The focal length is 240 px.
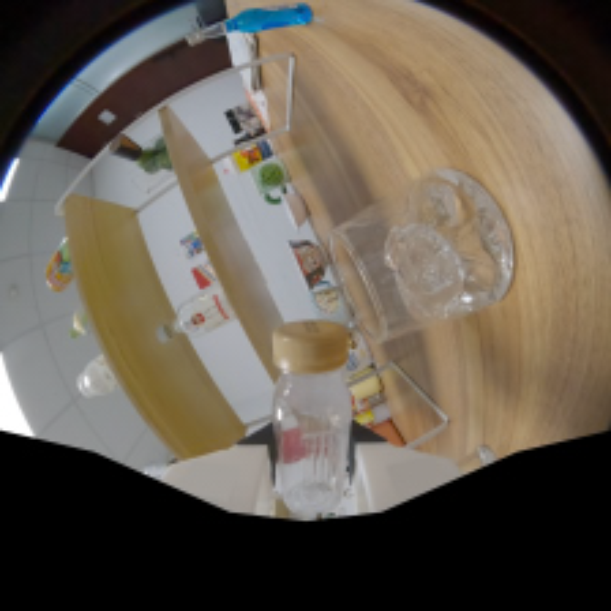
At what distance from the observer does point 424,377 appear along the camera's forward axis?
11.33 inches

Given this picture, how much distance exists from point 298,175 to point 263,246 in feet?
5.097

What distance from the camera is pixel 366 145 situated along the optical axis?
165 millimetres

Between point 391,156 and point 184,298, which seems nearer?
point 391,156

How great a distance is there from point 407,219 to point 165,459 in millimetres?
2419

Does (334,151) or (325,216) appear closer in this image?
(334,151)

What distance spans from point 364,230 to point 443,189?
0.154 ft

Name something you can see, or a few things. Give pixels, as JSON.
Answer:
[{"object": "clear bottle", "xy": [312, 415]}, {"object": "clear acrylic organiser", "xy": [358, 279]}, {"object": "clear glass cup", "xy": [435, 260]}, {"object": "tiled floor", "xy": [34, 260]}, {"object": "wooden table", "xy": [451, 96]}]

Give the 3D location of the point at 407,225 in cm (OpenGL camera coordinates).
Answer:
(4.3, 3.5, -9.0)

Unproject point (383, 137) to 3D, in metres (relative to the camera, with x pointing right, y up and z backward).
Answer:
(0.058, 0.126, -0.136)

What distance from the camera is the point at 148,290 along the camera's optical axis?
12.48 inches

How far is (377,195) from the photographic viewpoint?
20.0cm

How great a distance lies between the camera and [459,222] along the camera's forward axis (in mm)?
82

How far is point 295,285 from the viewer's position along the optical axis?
2.060 meters

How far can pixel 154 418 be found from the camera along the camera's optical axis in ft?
0.696

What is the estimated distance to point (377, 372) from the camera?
0.428 metres

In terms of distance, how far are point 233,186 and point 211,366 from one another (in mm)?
1696

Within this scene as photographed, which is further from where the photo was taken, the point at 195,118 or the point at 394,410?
the point at 195,118
